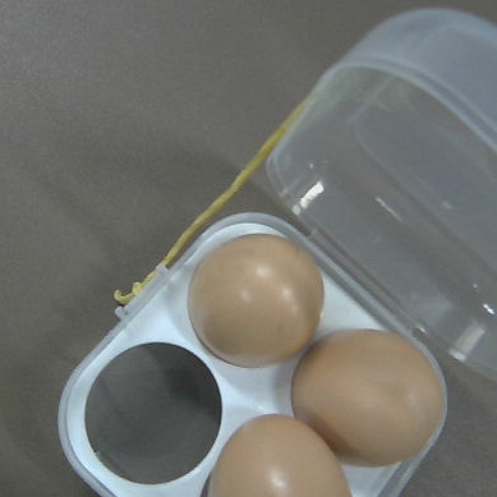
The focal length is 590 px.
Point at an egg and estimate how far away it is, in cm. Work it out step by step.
Pixel: (277, 479)
Edges: (212, 472), (344, 472)
Size in pixels = 344 - 212 = 132 px
Actual size ≈ 3.7 cm
Depth = focal length × actual size / size in pixels = 590 × 3.7 / 132 = 16.5 cm
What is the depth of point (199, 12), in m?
0.259
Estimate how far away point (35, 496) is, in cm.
20.1
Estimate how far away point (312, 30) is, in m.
0.268
